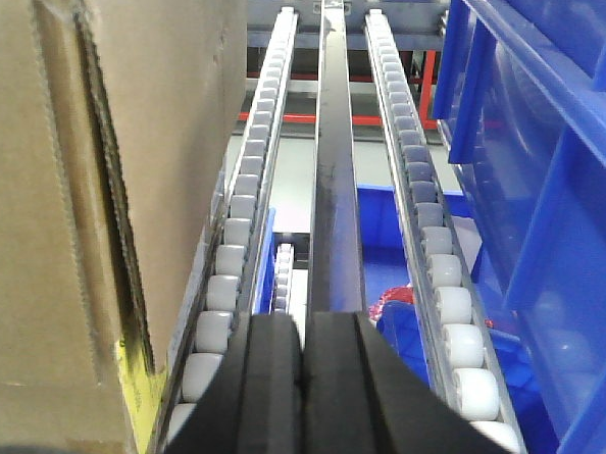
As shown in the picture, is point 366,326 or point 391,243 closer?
point 366,326

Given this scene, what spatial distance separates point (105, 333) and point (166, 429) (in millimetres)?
138

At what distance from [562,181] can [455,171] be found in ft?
0.763

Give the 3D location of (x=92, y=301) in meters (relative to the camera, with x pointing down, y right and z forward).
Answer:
(0.025, -0.071, 0.171)

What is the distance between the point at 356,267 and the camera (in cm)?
35.2

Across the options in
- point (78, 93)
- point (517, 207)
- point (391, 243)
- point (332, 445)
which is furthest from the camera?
point (391, 243)

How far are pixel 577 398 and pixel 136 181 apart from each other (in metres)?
0.245

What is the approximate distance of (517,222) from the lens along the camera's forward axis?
1.197 ft

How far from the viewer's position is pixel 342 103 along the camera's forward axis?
0.593m

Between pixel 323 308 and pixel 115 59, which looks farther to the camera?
pixel 323 308

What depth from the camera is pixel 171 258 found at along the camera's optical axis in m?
0.240

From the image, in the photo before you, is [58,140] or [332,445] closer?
[332,445]

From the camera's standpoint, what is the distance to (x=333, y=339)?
100 millimetres

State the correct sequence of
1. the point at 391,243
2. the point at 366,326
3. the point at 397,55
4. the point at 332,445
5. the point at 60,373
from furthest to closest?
1. the point at 391,243
2. the point at 397,55
3. the point at 60,373
4. the point at 366,326
5. the point at 332,445

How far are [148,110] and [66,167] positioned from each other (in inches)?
2.17

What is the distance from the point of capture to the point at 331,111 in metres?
0.573

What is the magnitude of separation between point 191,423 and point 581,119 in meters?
0.228

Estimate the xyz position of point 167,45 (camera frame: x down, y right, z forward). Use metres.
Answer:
(-0.078, -0.058, 0.214)

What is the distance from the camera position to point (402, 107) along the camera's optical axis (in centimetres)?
62.5

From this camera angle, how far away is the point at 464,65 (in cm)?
51.6

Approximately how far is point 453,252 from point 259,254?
163mm

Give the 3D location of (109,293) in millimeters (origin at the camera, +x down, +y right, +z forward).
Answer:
(23, -67, 174)

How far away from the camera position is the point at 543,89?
272 mm
